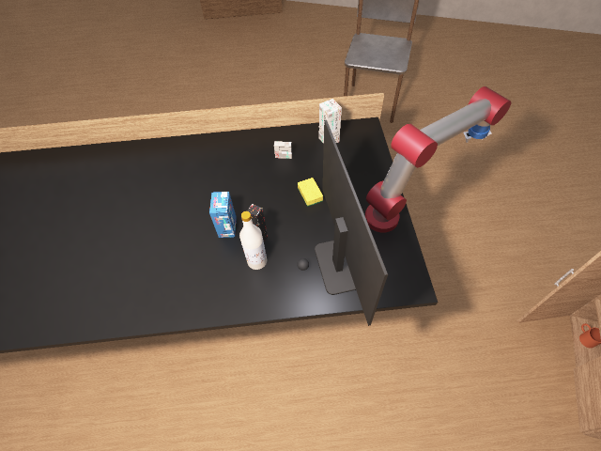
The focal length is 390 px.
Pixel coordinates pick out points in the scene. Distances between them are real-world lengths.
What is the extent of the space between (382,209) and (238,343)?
1.176m

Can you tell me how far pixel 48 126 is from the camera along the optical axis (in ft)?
5.838

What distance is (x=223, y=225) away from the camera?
4.905 feet

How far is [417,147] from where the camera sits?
1.260 meters

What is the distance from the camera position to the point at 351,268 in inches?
50.99

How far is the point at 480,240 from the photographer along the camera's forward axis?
245.3cm

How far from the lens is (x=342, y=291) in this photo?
1406 mm

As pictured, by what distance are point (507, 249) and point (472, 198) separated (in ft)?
1.361

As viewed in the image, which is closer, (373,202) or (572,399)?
(373,202)

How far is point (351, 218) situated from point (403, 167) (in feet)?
1.069

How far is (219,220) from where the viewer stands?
57.61 inches

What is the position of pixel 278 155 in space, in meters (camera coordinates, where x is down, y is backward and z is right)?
(-0.319, -1.783, -0.101)

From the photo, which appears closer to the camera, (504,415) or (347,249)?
(347,249)

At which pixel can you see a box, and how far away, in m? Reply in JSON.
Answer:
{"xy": [332, 117], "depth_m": 1.697}

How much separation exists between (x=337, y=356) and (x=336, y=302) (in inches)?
31.72

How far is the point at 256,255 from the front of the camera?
4.566 feet

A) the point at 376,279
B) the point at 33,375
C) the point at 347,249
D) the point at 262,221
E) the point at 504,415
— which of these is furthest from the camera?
the point at 33,375

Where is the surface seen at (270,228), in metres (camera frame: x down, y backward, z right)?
(0.013, -1.580, -0.120)

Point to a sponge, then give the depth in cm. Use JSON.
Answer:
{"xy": [310, 192], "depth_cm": 163.2}
